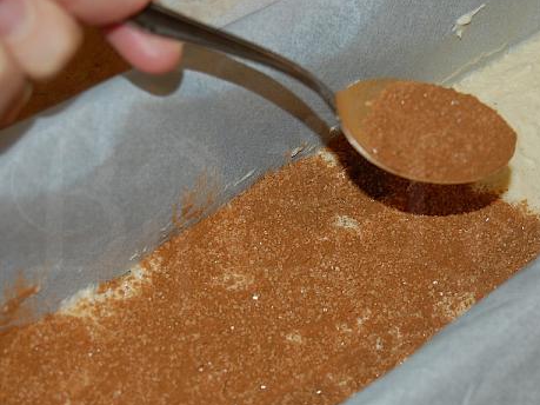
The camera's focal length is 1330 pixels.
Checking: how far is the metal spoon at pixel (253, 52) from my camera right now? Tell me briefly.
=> 45.1 cm.
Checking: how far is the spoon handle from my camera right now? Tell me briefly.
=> 43.8 cm.
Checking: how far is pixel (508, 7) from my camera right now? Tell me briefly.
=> 56.9 cm.
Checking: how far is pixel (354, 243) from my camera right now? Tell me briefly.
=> 51.1 cm.
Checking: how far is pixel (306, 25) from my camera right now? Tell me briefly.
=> 49.8 cm.
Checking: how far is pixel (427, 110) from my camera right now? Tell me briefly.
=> 48.6 cm.
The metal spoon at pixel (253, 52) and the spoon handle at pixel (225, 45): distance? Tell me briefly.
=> I get 1.5 cm.
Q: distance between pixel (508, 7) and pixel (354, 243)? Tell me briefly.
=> Approximately 13.3 cm.
